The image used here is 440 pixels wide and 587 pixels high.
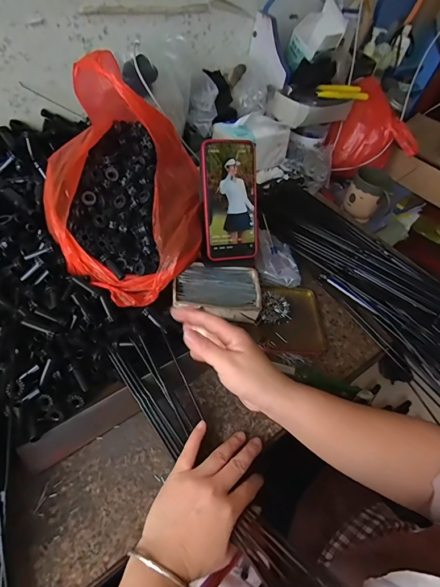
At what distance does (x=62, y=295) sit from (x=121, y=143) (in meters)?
0.248

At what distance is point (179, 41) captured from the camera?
590mm

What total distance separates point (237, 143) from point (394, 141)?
0.588m

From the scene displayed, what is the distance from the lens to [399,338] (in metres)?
0.521

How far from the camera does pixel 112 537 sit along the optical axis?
12.66 inches

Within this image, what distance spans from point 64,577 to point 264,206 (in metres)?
0.560

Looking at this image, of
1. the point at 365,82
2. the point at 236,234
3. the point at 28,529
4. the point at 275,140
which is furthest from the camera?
the point at 365,82

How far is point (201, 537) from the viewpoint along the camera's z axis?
29.8 centimetres

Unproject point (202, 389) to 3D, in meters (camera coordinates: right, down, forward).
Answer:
(-0.022, 0.124, 0.432)

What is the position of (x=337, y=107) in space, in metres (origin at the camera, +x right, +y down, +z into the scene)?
(0.272, -0.432, 0.777)

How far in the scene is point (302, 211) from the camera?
641 millimetres

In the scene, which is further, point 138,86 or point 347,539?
point 138,86

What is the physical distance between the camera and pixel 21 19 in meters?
0.512

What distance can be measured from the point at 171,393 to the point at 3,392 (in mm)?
174

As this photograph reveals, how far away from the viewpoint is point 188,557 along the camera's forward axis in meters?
0.291

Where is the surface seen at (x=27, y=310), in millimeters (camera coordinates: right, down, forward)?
(-226, 20, 393)

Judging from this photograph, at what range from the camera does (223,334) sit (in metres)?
0.346

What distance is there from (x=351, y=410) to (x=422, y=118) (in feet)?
3.983

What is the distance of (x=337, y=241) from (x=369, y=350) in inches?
7.25

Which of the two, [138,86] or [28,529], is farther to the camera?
[138,86]

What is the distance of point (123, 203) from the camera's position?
454 millimetres

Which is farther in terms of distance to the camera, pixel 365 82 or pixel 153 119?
pixel 365 82

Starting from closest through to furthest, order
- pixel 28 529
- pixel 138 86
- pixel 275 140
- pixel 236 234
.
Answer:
pixel 28 529 → pixel 236 234 → pixel 138 86 → pixel 275 140
